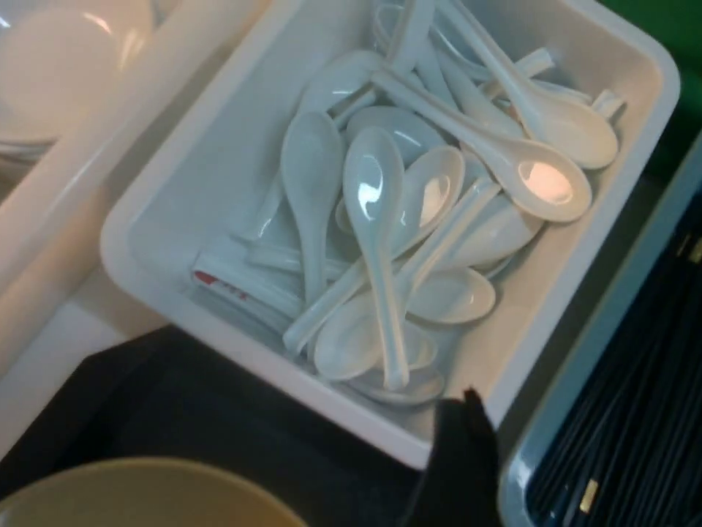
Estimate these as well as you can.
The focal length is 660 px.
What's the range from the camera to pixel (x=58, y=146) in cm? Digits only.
30.5
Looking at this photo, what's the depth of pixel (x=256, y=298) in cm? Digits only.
42.0
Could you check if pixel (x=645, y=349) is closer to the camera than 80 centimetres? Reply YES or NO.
YES.
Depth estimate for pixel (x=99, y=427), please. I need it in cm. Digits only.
39.5
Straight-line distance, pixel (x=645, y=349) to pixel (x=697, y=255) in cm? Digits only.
8.0
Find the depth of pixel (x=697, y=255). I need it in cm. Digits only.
45.1
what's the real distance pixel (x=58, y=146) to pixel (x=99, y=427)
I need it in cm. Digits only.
17.4
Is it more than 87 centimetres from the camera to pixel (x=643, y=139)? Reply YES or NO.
NO.
